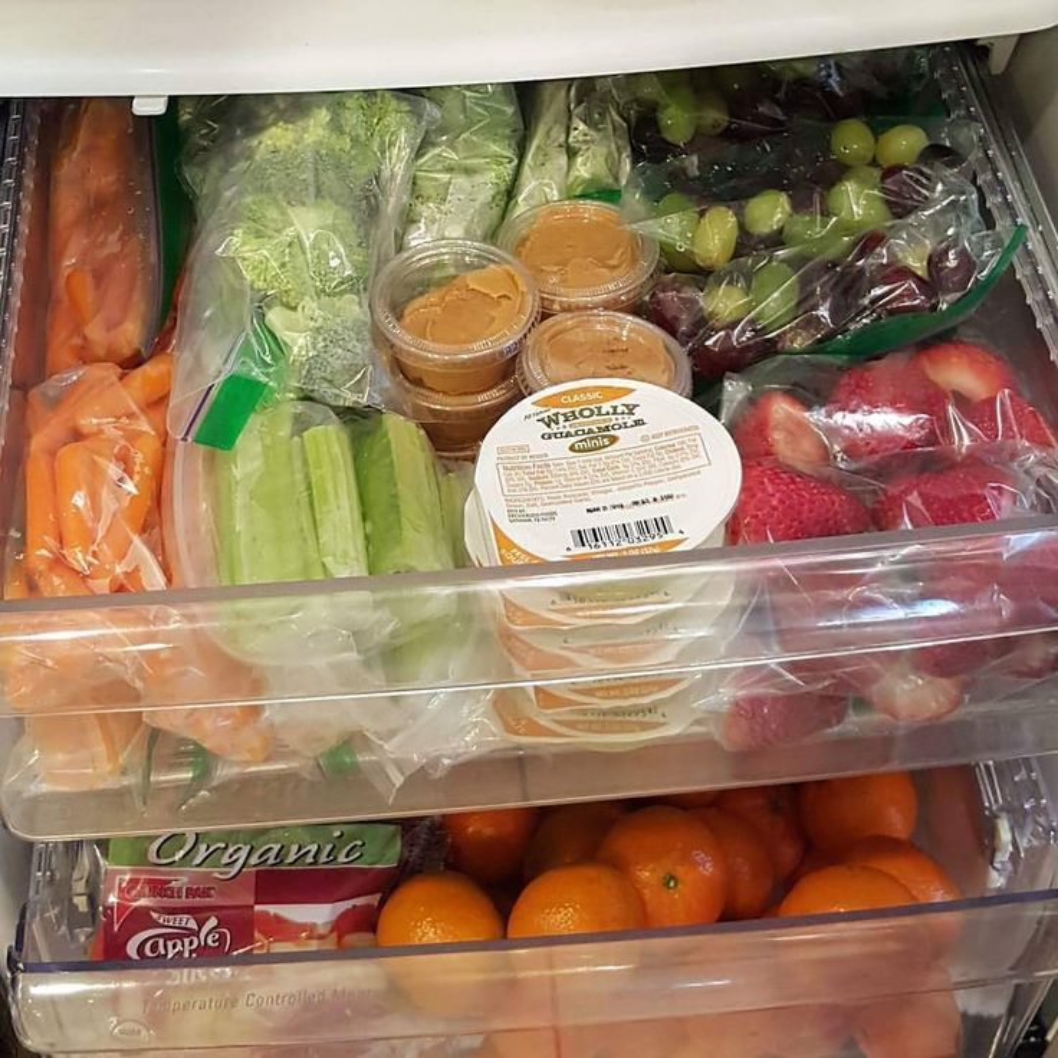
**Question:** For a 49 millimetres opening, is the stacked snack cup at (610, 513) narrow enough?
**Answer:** no

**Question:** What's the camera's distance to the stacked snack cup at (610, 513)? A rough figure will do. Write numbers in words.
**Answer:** seven hundred seventy-one millimetres

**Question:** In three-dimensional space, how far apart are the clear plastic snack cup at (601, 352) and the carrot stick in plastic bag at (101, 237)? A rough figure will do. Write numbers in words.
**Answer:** two hundred twenty-four millimetres

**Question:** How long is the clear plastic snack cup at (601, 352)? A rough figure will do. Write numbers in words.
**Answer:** sixty-eight millimetres

